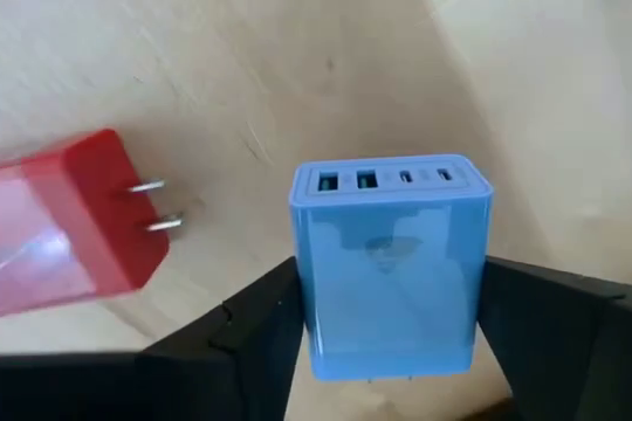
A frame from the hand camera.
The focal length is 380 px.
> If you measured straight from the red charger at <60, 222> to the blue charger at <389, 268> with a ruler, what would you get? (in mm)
87
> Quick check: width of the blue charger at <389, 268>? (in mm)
44
